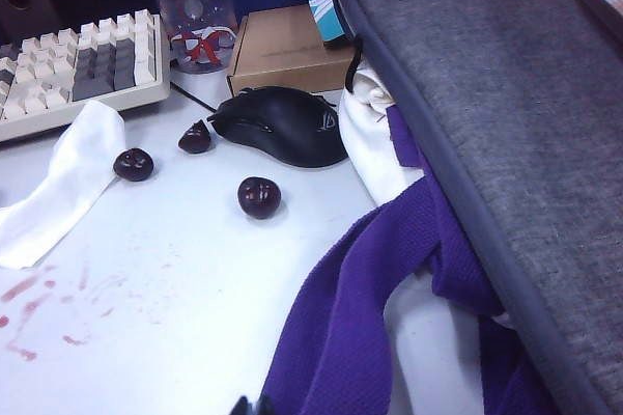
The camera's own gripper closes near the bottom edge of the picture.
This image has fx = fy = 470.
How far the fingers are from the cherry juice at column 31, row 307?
0.246 metres.

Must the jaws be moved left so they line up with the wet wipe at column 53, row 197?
Yes.

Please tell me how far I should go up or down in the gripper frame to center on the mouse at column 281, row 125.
Down: 0.042 metres.

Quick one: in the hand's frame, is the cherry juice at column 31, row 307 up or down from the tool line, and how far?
Down: 0.113 metres.

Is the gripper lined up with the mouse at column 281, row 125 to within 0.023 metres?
No.

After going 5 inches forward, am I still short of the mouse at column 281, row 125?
Yes.

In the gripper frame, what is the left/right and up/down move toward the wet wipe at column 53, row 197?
Left: 0.180 metres and down: 0.089 metres.

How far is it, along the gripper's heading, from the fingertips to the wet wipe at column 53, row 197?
0.247 metres.

